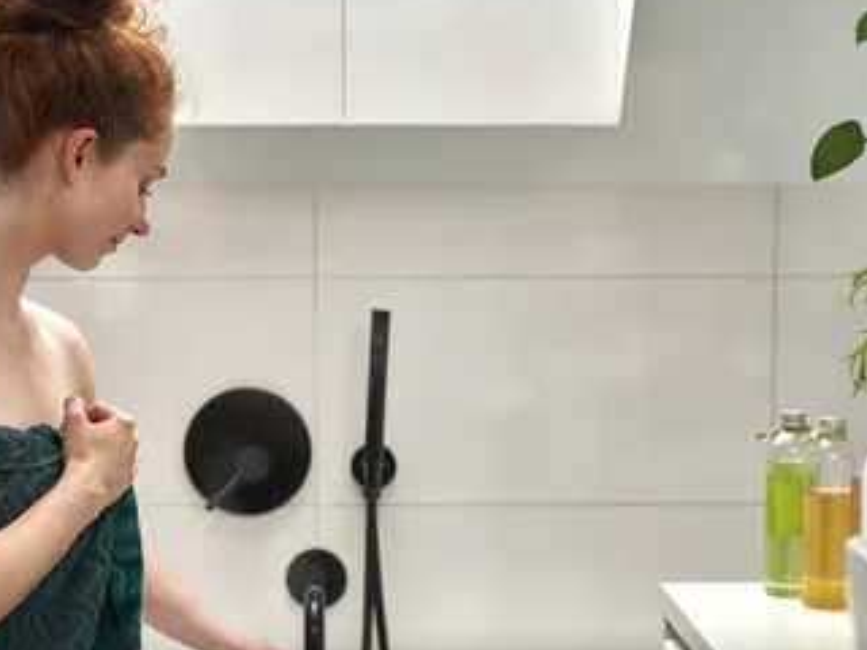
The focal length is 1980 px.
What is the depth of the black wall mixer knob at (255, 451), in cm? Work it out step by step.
Endpoints: (183, 451), (312, 451)
Actual size ≈ 10.2 cm
Apparent size = 312 − 183 = 129 px
Distance from the camera = focal length × actual size ÷ apparent size = 1980 × 10.2 ÷ 129 = 156.6 cm
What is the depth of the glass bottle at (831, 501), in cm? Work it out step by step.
Endpoints: (831, 416), (831, 610)
Actual size ≈ 16.5 cm
Apparent size = 610 − 416 = 194 px
Distance from the camera = focal length × actual size ÷ apparent size = 1980 × 16.5 ÷ 194 = 168.4 cm
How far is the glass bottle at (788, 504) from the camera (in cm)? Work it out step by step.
Endpoints: (790, 410), (790, 598)
Actual size ≈ 16.6 cm
Apparent size = 598 − 410 = 188 px
Distance from the camera = focal length × actual size ÷ apparent size = 1980 × 16.6 ÷ 188 = 174.8 cm
